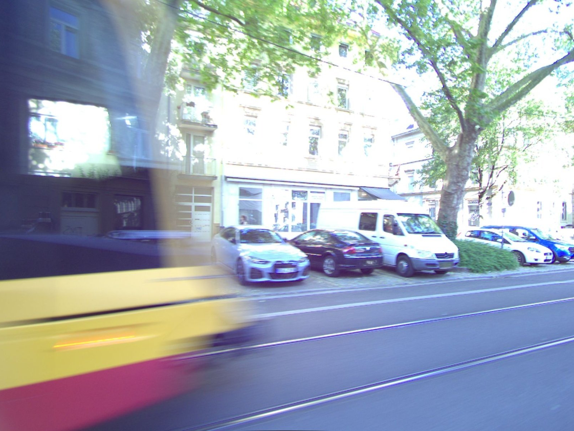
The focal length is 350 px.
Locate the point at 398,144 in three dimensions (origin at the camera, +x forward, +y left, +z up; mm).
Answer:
(44966, -14208, 8594)

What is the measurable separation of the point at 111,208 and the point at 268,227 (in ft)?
3.38

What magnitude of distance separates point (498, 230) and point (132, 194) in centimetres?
1734

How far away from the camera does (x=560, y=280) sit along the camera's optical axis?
9.86 metres

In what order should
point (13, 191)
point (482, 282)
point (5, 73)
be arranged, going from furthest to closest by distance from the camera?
point (482, 282), point (13, 191), point (5, 73)

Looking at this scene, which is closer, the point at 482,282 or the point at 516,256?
the point at 482,282

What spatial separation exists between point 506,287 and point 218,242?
865 centimetres

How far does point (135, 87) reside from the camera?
1900 mm

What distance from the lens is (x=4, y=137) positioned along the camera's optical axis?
64.7 inches

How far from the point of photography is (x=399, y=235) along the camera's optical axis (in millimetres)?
11598

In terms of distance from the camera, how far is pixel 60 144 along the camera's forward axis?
1.84m

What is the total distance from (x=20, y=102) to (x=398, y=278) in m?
10.5

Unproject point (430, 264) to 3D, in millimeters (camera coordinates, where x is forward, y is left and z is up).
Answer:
(10962, -4457, -1452)

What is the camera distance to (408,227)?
1316 cm

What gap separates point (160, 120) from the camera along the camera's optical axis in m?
2.03

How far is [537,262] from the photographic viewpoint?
595 inches

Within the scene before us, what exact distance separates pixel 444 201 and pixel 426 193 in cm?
2800

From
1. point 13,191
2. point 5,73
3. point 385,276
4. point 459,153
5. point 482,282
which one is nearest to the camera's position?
point 5,73

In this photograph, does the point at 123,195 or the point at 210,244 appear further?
the point at 210,244

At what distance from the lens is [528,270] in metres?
12.9

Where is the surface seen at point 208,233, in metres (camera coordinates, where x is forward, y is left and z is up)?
(2.22, 0.49, -0.11)

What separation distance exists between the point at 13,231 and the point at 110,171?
21.3 inches

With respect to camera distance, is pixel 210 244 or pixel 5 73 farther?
pixel 210 244
